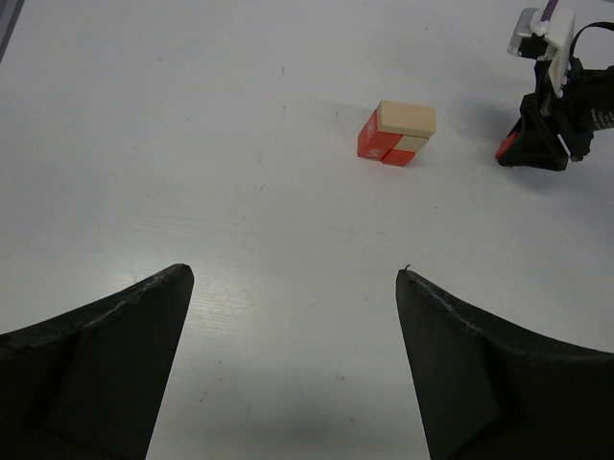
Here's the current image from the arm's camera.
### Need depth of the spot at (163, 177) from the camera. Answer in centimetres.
Around 39.3 cm.

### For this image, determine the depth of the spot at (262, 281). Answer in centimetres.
About 38.4 cm.

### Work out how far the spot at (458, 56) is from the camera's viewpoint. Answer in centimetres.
It's 51.9 cm away.

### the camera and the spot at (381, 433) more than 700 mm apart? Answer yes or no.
No

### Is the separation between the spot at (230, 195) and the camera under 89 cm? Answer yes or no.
Yes

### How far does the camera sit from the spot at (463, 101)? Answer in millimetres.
The camera is 499 mm from the spot at (463, 101).

